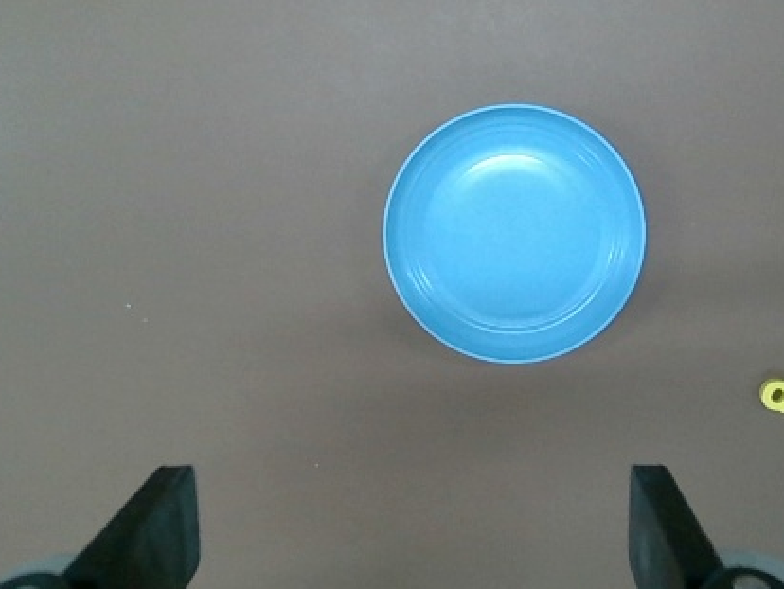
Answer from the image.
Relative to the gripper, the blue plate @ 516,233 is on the right.
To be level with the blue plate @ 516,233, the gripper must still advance four hundred nine millimetres.
